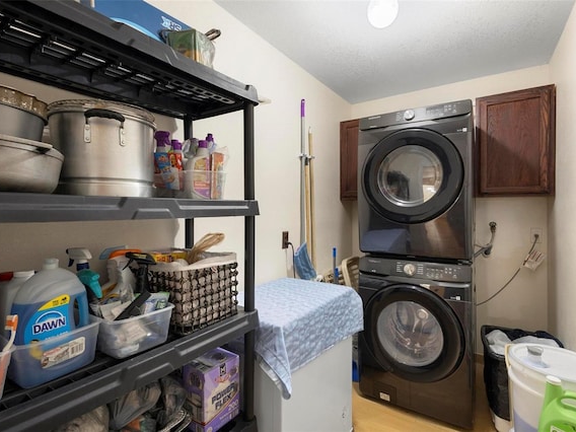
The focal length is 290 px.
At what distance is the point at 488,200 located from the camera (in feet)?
7.95

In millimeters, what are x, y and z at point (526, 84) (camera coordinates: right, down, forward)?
(1872, -1029, 2254)

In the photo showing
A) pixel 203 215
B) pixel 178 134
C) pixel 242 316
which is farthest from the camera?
pixel 178 134

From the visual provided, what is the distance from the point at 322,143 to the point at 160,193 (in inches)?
71.3

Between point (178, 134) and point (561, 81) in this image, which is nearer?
point (178, 134)

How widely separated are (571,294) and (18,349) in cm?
237

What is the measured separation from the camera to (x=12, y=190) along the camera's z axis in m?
0.56

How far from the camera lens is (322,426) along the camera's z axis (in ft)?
4.57

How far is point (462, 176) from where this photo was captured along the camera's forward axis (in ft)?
5.66

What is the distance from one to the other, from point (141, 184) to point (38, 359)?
0.44 metres

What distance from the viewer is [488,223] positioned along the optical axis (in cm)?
243

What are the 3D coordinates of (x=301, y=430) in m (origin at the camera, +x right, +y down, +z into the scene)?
(0.06, 0.91, 1.24)

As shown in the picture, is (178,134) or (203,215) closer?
(203,215)

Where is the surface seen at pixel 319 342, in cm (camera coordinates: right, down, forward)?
(15, 58, 134)

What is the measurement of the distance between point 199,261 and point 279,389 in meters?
0.59

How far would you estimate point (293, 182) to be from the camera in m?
2.16

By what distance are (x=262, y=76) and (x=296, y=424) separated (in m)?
1.88

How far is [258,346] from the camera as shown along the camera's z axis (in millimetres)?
1146

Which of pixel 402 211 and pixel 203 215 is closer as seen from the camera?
pixel 203 215

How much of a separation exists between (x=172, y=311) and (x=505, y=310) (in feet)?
8.73

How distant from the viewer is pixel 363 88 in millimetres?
2629

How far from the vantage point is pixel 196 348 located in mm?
848

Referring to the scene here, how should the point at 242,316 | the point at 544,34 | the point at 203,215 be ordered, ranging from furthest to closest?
the point at 544,34 → the point at 242,316 → the point at 203,215
